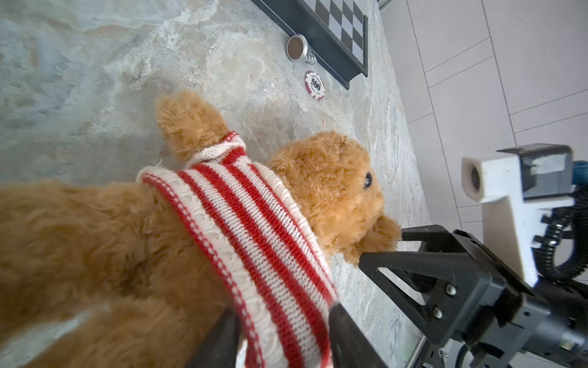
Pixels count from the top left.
1. If the jaws kept going straight ahead, would they pass within 0.051m of the poker chip at (315,87)?
No
2. Relative to the gripper, how far over to the left or right is the red-and-white striped sweater at (235,206)? No need to be exact.
Approximately 0.02m to the left.
3. Required end-effector translation to the sleeve at (229,150)? No need to be exact.
Approximately 0.03m to the left, 0.05m up and 0.07m forward.
4. By how much should the gripper move forward to bring its tips level with the poker chip at (315,87)? No need to be exact.
That'd be 0.28m.
5. How far vertically does the red-and-white striped sweater at (235,206) sit from the gripper's forward line, in the gripper's own frame? No need to be exact.
Shift 0.04m up to line up.
